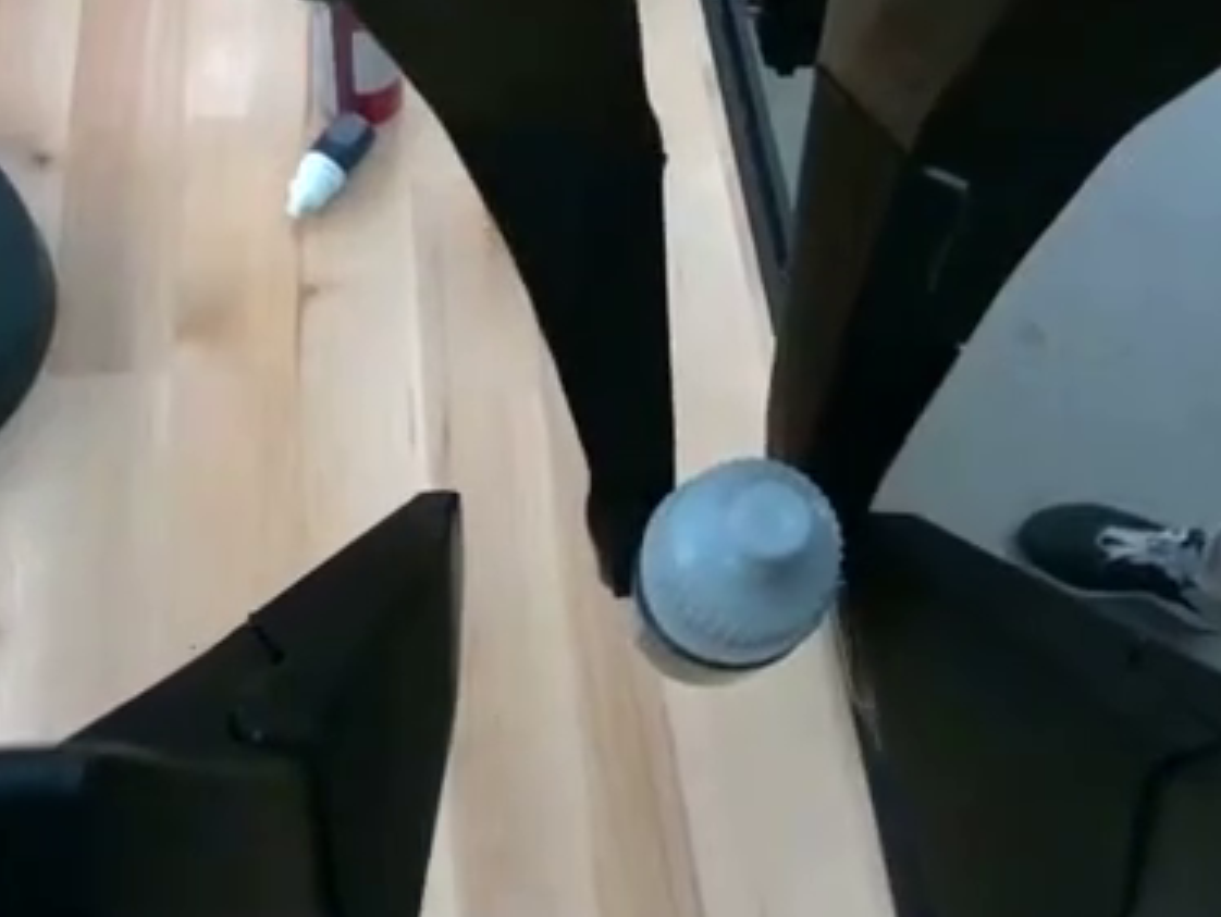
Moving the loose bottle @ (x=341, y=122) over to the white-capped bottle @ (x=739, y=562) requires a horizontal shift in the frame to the right.
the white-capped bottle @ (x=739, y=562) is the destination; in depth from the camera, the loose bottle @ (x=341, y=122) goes closer
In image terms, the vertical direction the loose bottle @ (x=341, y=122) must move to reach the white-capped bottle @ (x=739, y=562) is down.
